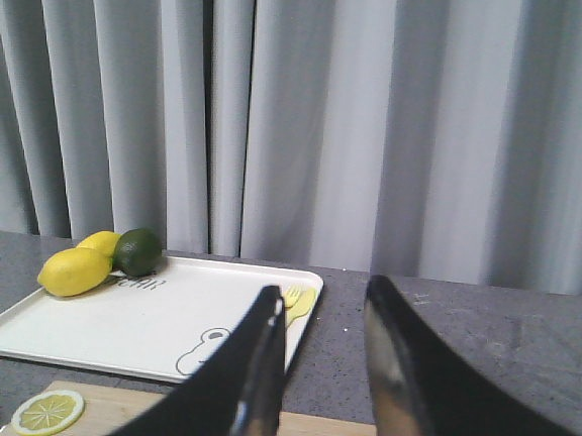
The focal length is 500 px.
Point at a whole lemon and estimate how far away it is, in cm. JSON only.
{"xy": [73, 271], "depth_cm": 66.2}
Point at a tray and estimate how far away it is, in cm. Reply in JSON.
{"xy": [152, 327], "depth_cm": 61.4}
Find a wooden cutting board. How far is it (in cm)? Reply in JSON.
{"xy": [111, 406], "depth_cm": 46.9}
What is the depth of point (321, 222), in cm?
84.0
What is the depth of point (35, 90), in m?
0.837
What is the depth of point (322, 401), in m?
0.506
